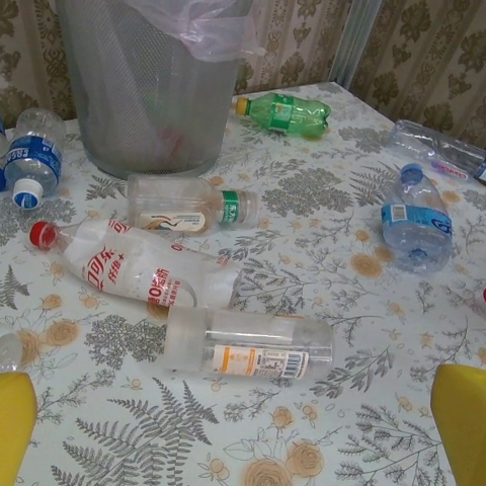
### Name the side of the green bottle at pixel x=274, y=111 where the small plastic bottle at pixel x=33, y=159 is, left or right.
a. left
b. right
a

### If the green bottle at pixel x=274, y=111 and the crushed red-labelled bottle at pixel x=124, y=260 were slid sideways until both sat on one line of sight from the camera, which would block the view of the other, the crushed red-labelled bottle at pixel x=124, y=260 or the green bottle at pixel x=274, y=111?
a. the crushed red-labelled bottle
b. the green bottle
a

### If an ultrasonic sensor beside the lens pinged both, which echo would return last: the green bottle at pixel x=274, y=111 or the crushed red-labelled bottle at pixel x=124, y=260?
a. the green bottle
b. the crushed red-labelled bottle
a

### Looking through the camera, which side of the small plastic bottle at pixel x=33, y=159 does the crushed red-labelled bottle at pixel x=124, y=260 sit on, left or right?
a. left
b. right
b

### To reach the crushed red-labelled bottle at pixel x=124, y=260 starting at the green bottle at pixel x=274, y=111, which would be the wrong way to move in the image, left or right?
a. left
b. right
b

